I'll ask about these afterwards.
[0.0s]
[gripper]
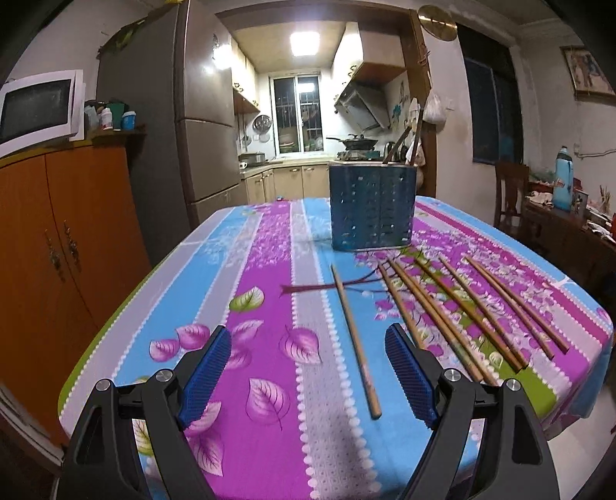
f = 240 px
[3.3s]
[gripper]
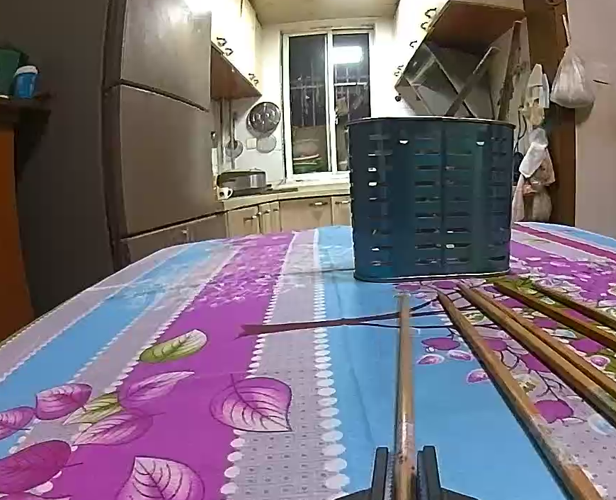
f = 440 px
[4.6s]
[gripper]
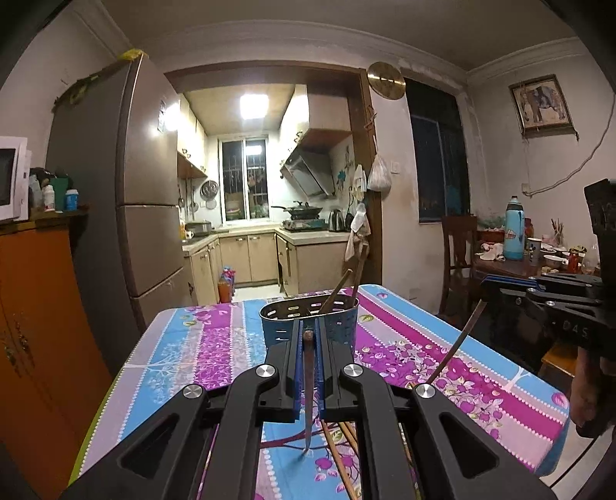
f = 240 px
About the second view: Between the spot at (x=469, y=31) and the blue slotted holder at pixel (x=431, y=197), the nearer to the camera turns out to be the blue slotted holder at pixel (x=431, y=197).
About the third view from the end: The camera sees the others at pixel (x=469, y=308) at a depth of 0.22 meters.
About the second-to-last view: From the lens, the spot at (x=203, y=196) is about 1.33 meters away.
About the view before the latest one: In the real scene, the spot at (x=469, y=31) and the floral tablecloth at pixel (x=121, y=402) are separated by 2.39 meters, point to point.
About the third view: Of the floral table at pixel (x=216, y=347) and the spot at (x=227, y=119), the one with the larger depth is the spot at (x=227, y=119).
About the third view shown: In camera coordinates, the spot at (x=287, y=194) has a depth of 3.53 meters.
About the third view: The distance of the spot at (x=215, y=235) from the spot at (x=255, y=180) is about 1.22 meters.
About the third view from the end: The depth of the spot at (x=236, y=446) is 0.12 meters.
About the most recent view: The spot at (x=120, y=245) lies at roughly 0.68 meters from the camera.
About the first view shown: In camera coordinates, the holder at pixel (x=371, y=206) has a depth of 0.35 meters.
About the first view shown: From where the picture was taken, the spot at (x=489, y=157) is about 1.40 meters away.
